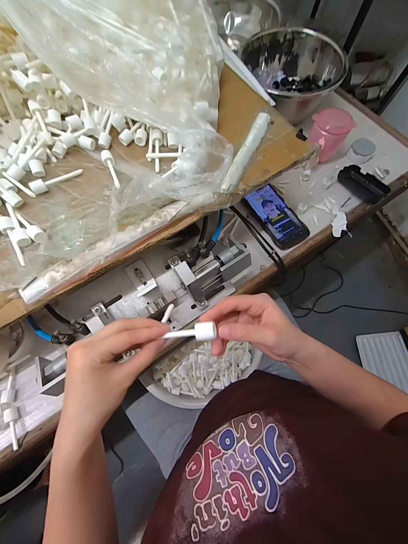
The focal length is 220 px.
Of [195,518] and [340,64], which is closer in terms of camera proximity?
[195,518]

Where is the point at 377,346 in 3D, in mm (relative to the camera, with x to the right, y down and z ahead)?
(872, 371, 1117)

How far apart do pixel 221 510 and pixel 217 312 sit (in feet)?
0.597

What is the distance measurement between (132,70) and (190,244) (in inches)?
10.48

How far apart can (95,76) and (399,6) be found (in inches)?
51.01

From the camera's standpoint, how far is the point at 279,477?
0.687 feet

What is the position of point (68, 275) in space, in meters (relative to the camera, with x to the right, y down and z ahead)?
(-0.184, 0.005, 0.303)

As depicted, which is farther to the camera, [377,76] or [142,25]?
[377,76]

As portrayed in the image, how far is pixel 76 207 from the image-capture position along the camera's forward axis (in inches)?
13.85

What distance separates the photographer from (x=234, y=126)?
1.321 ft

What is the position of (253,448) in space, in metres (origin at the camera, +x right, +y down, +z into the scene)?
(0.054, 0.190, 0.239)

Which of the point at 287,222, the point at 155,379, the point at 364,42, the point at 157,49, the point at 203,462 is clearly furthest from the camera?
the point at 364,42

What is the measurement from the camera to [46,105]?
380 mm

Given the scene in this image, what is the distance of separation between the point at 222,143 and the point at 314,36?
45.8 cm

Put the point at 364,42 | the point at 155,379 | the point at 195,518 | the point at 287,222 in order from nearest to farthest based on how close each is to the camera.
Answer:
the point at 195,518 → the point at 287,222 → the point at 155,379 → the point at 364,42

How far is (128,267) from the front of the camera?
408mm

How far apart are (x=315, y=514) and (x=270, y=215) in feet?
1.520

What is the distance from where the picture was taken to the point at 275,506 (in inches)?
7.66

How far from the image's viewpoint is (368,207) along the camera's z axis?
519 mm

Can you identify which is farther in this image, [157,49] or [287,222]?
[287,222]

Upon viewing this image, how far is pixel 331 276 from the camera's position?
1.228 metres

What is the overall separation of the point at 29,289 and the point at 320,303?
1.307 metres

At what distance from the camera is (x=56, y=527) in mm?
221
